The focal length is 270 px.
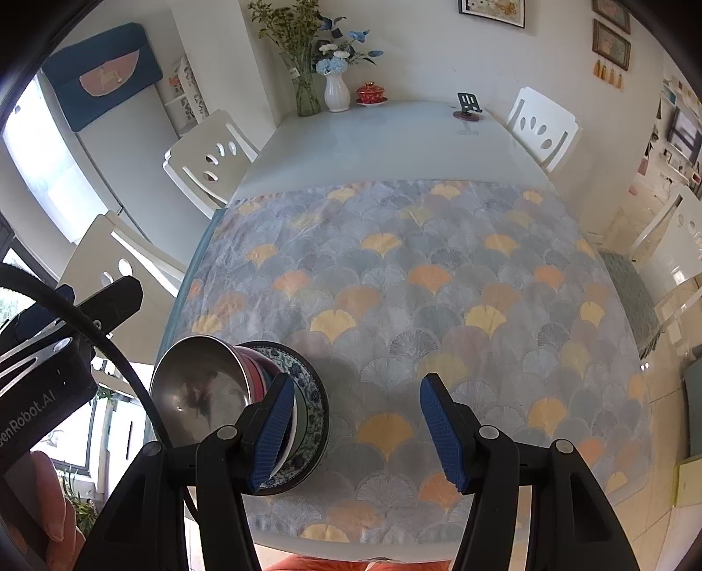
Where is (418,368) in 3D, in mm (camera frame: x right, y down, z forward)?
(73, 64, 287)

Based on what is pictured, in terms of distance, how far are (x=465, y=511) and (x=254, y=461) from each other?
257 millimetres

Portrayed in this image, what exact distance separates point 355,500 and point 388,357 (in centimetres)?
16.2

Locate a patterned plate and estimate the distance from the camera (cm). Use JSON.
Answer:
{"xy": [314, 395], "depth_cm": 26.1}

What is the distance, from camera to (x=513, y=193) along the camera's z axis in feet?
1.38

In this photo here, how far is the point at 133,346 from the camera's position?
43.8cm

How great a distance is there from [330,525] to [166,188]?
127.9cm

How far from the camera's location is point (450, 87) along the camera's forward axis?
0.70 metres

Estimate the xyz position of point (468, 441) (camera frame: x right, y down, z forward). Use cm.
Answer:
(3.6, 4.1, 7.2)

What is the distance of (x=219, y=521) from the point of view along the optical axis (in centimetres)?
4.2

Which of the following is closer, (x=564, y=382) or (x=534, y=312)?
(x=564, y=382)

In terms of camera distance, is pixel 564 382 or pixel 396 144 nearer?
pixel 564 382

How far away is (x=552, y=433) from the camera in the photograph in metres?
0.22

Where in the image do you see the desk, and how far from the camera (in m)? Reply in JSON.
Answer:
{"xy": [395, 145], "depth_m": 0.564}

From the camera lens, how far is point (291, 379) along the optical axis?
0.11m

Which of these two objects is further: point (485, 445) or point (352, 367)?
point (352, 367)

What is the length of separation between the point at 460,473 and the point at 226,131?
0.93 meters

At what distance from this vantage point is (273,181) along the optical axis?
539 mm

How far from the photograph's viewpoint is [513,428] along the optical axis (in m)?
0.23

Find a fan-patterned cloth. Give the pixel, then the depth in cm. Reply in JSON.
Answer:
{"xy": [417, 307], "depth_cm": 32.6}
